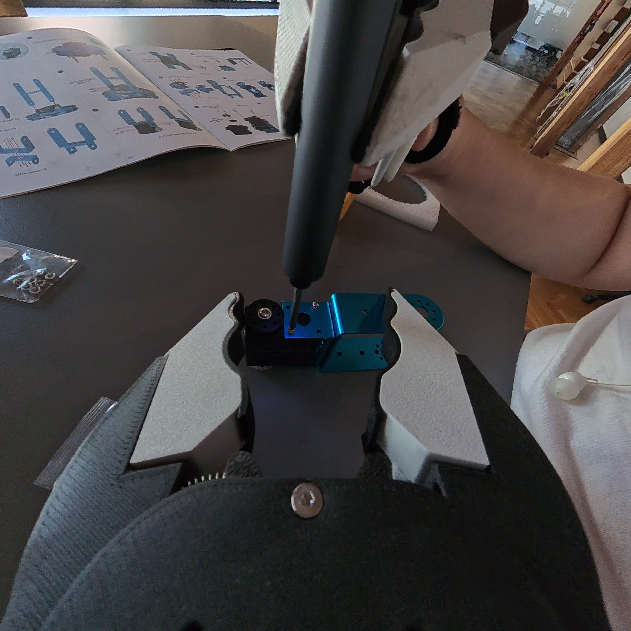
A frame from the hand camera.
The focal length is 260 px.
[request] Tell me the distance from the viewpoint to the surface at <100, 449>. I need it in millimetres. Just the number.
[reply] 63
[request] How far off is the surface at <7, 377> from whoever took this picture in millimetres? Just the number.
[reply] 139
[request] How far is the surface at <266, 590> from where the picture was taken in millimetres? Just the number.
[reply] 40
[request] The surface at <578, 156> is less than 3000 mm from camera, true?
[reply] no
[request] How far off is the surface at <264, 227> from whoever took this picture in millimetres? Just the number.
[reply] 244
